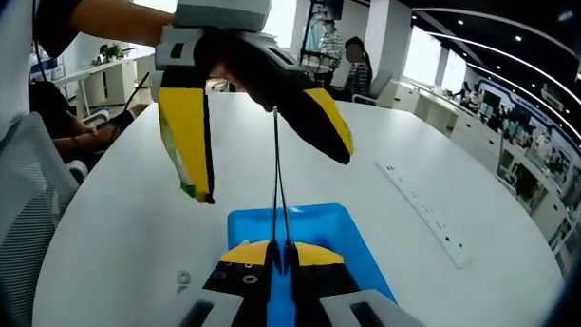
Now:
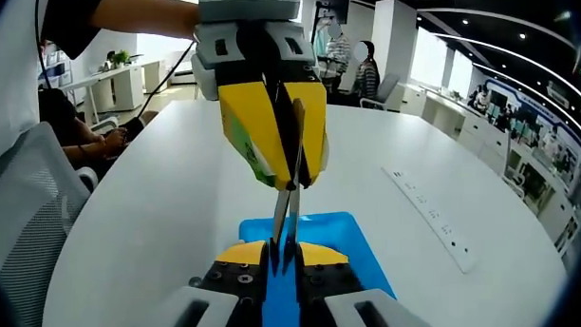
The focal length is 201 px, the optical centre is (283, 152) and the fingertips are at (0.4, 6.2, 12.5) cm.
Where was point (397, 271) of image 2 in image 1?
[391, 265]
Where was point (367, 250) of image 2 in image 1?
[361, 243]
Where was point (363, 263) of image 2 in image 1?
[356, 257]
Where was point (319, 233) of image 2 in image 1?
[311, 225]
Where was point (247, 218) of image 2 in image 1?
[235, 208]
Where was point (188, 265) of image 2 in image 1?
[179, 258]
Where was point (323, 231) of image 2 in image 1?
[315, 223]
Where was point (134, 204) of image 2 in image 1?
[122, 198]
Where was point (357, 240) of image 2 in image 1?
[350, 233]
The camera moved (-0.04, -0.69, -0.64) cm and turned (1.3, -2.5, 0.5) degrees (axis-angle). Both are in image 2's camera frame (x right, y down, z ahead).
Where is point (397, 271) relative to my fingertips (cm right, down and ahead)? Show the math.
Match in image 1: (391, 265)
Lens distortion: too large to triangulate
Depth by eye ≈ 18.8 cm
Right of the camera ≈ 14.2 cm
Down from the camera ≈ 14.8 cm
From the fingertips = (right, down, depth) - fingertips = (14.2, 14.8, 18.8) - (0.4, 6.2, 12.5) = (13.8, 8.6, 6.3) cm
Would the fingertips close on that exact spot? no
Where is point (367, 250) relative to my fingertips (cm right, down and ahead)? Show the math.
Match in image 1: (361, 243)
Lens distortion: too large to triangulate
Depth by eye ≈ 16.6 cm
Right of the camera ≈ 8.2 cm
Down from the camera ≈ 9.5 cm
From the fingertips = (right, down, depth) - fingertips = (8.2, 9.5, 16.6) - (0.4, 6.2, 12.5) = (7.8, 3.3, 4.1) cm
Would the fingertips close on that exact spot? no
